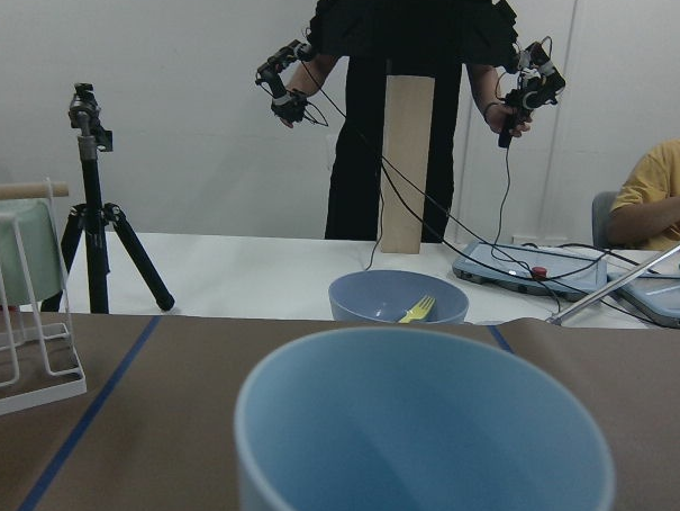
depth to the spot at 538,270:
1.00 m
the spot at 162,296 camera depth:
0.86 m
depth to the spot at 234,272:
1.06 m
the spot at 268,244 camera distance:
1.23 m
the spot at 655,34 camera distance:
2.35 m
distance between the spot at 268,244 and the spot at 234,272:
0.19 m
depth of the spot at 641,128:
2.48 m
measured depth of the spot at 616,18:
2.31 m
